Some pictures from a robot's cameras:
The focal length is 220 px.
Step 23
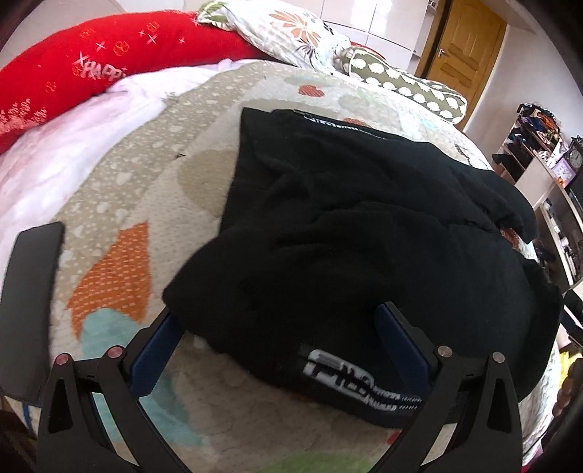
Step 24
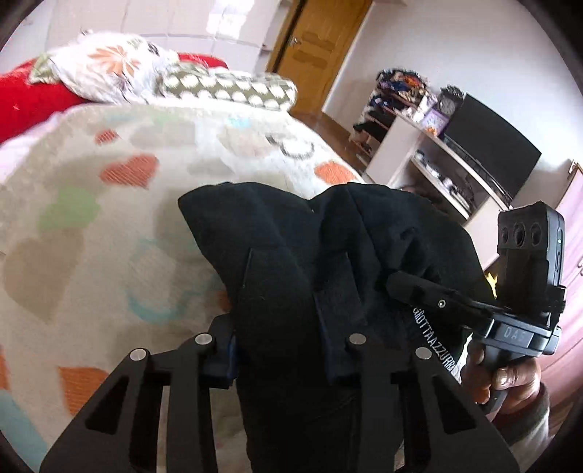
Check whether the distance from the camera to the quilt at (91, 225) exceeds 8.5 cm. yep
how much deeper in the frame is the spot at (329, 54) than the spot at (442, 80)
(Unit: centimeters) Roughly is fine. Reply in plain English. The spot at (329, 54) is farther from the camera than the spot at (442, 80) by 91 cm.
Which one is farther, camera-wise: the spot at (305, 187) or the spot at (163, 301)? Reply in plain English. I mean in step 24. Between the spot at (305, 187) and the spot at (163, 301), the object deeper in the scene is the spot at (305, 187).
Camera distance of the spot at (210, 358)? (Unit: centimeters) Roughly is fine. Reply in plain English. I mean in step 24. The spot at (210, 358) sits 7 cm from the camera.
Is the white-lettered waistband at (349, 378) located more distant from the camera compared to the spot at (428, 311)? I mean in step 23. nope
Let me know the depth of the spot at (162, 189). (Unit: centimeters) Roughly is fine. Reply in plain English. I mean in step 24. Relative to the camera, the spot at (162, 189) sits at a depth of 25 cm.
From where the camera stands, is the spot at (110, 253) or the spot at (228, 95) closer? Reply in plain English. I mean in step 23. From the camera's viewpoint, the closer of the spot at (110, 253) and the spot at (228, 95) is the spot at (110, 253).
